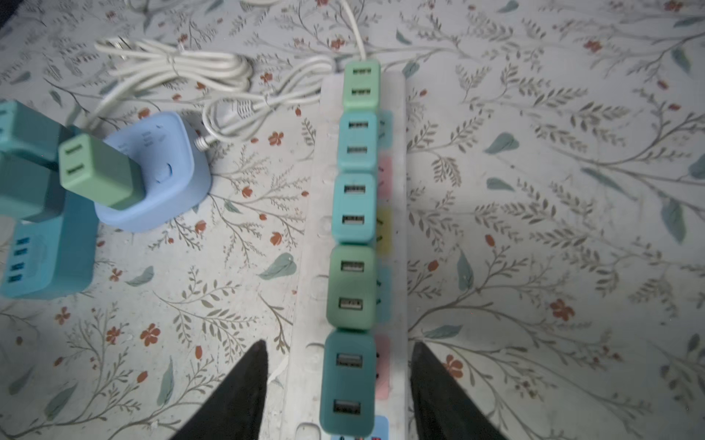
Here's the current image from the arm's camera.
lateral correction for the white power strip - Left.
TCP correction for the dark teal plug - Right: 0.5 cm, down: 3.1 cm.
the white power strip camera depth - 16.1 cm.
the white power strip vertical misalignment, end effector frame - Down: 7.5 cm.
